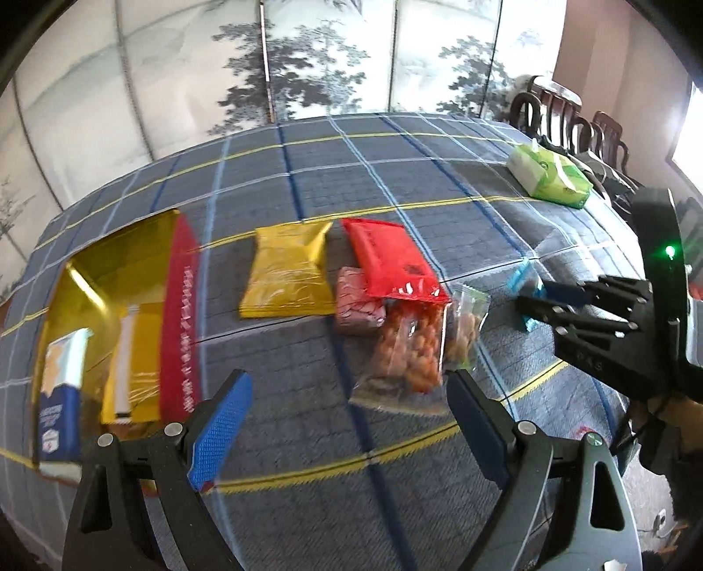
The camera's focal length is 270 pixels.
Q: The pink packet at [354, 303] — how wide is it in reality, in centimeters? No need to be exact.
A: 3 cm
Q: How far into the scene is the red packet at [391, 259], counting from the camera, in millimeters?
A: 197 mm
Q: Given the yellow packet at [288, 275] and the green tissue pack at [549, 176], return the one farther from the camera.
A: The green tissue pack
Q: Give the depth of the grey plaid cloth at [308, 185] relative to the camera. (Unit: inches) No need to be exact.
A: 12 in
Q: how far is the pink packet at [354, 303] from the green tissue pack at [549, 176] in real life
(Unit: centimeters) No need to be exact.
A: 36 cm
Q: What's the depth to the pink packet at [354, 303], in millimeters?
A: 179 mm
